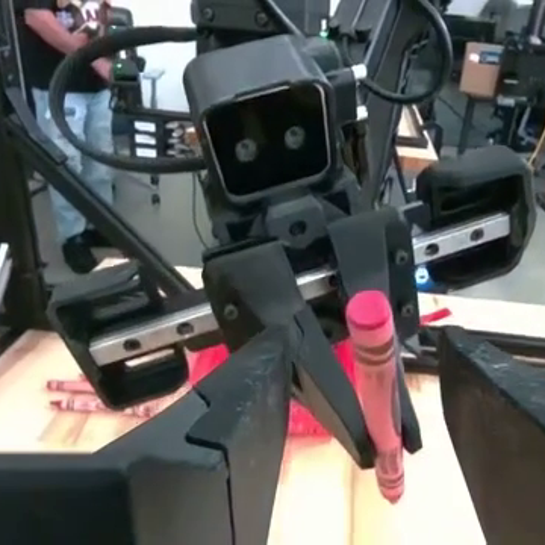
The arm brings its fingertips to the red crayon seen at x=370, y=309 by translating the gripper 0.3 cm left, 1.6 cm up and 1.2 cm back.
